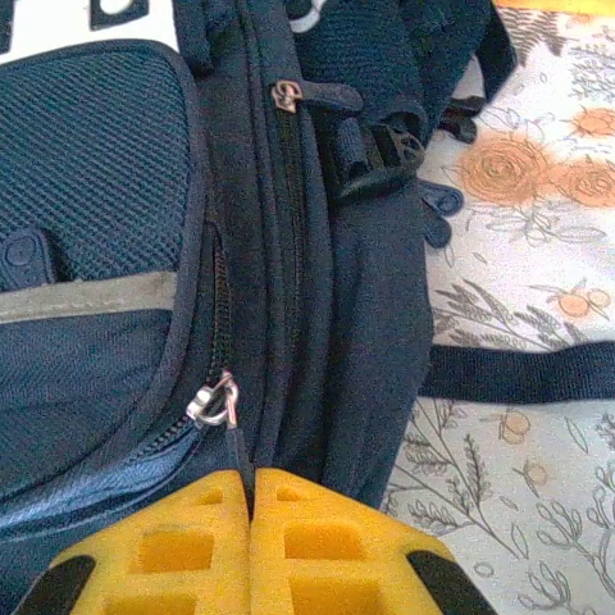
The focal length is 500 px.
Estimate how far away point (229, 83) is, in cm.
15.1
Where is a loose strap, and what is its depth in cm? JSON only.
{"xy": [534, 372], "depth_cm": 20.6}
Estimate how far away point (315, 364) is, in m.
0.130
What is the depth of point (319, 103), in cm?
16.0
